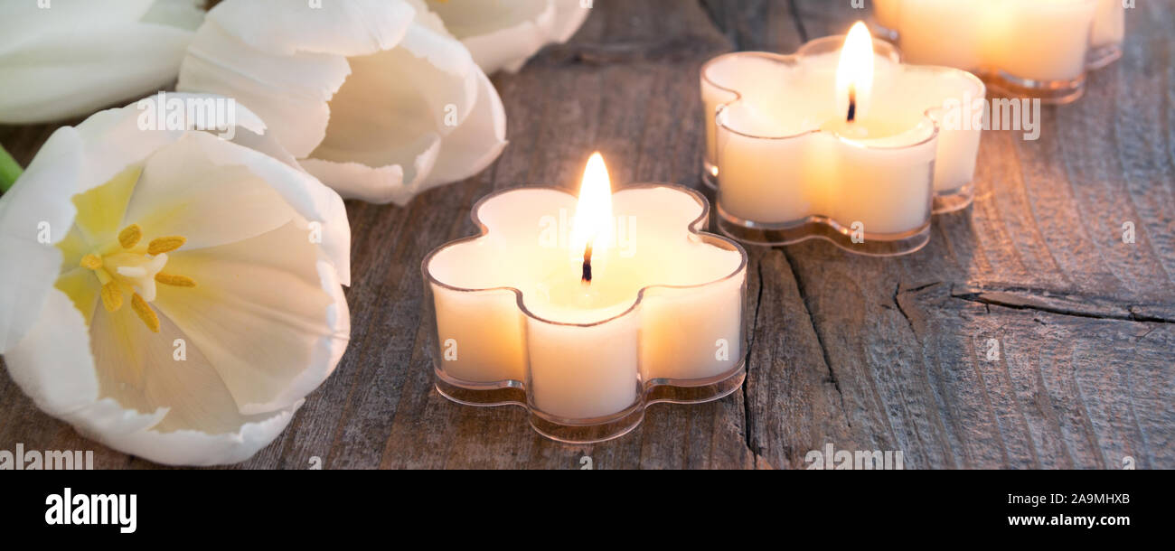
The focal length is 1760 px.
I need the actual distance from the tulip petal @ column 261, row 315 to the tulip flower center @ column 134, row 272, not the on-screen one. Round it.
1 inch
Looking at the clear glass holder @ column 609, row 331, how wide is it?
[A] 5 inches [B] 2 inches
[B]
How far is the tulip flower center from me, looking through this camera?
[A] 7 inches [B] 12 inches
[B]
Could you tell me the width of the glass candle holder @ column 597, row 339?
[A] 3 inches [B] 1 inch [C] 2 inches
[C]
